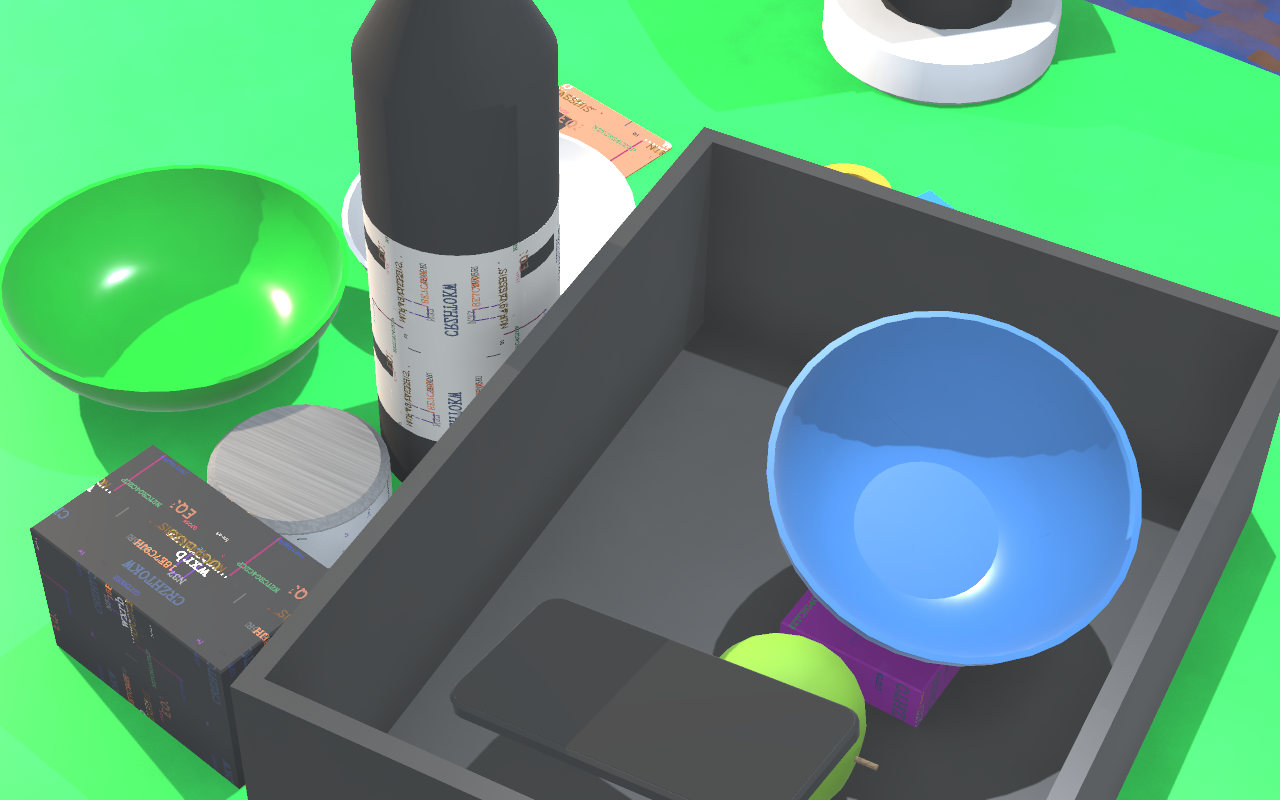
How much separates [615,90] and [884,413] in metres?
0.377

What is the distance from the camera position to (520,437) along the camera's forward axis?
1045 mm

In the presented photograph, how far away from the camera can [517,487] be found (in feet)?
3.487

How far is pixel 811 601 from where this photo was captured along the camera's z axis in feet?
3.444

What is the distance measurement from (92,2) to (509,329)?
0.503 m

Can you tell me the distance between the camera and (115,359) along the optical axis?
1.190 meters

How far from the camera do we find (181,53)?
138.9cm

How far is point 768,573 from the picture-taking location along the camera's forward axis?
3.592ft

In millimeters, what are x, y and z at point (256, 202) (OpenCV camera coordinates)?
(-201, -104, 1235)

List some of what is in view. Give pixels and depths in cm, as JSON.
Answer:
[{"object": "bowl", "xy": [953, 488], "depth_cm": 106.9}, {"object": "can", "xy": [305, 475], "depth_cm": 109.0}]

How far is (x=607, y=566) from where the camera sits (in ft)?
3.596

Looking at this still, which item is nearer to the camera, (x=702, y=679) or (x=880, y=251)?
(x=702, y=679)

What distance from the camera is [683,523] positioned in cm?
111.7

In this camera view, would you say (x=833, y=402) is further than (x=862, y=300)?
No

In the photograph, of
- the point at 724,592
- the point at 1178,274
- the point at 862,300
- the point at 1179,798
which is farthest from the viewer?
the point at 1178,274

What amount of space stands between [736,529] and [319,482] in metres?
0.197

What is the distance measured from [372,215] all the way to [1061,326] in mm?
327

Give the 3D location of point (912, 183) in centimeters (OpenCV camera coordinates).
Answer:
(15.2, -12.1, 131.3)
